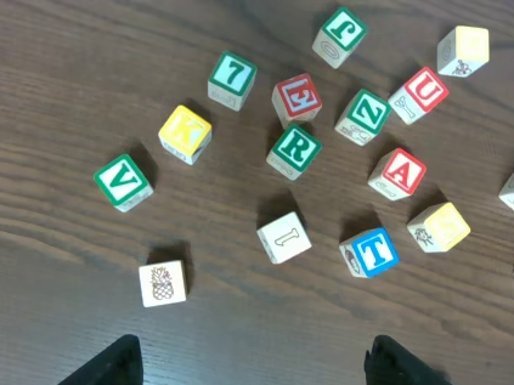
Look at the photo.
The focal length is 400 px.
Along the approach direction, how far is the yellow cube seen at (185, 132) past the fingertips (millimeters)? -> 226 millimeters
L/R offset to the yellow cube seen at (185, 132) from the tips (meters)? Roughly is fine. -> 0.05 meters to the left
